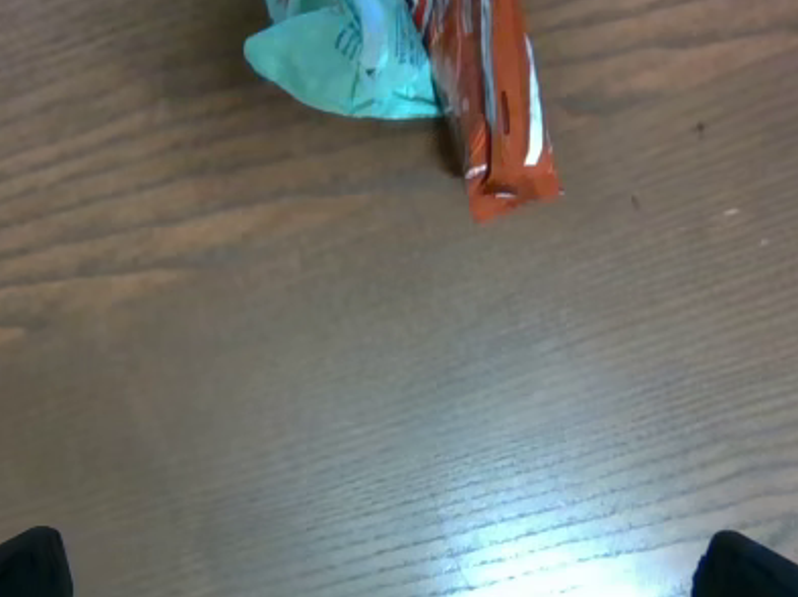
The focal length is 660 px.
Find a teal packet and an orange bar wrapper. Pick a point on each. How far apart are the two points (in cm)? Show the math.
Teal packet: at (338, 51), depth: about 22.4 cm
Orange bar wrapper: at (468, 57), depth: about 23.3 cm
Difference in the image plane: about 4.6 cm
Depth difference = 23.3 - 22.4 = 0.9 cm
Total distance = sqrt(difference in the image plane^2 + depth difference^2) = sqrt(4.6^2 + 0.9^2) = 4.7 cm
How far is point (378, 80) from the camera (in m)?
0.237
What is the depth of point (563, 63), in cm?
26.0
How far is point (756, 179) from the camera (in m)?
0.259
